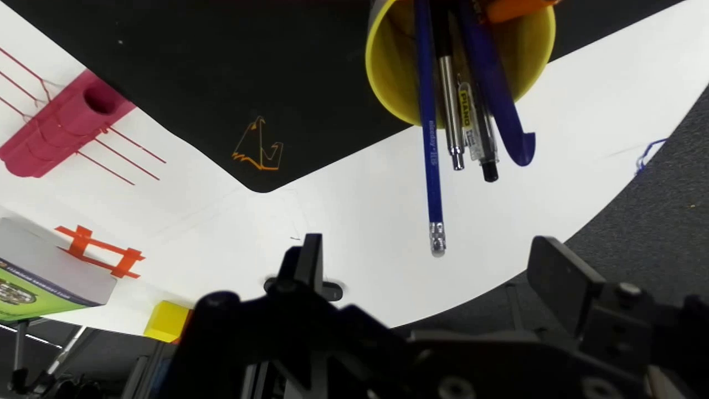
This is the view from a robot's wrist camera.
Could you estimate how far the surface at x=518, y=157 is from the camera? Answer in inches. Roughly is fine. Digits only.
7
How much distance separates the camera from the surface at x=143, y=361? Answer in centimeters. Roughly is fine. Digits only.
317
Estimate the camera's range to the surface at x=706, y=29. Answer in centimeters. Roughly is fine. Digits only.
27
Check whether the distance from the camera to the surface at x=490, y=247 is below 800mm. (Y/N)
Y.
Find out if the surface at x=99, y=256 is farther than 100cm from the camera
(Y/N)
N.
